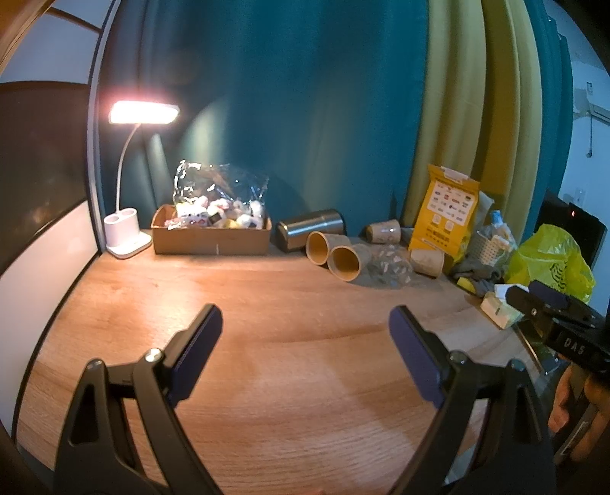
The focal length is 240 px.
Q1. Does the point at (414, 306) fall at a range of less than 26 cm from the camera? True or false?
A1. false

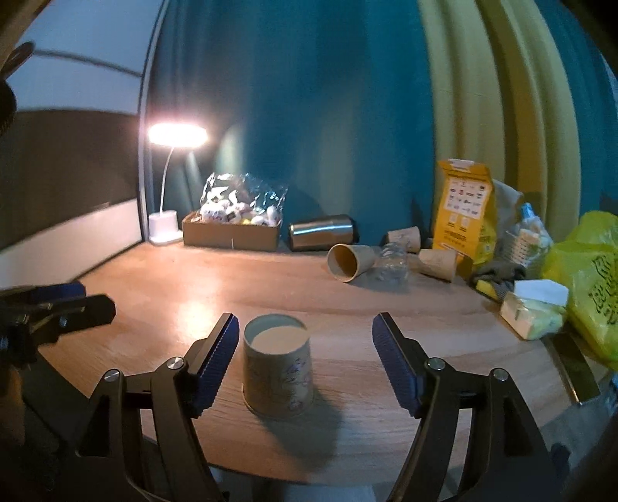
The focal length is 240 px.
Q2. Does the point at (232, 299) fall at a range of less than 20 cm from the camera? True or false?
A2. false

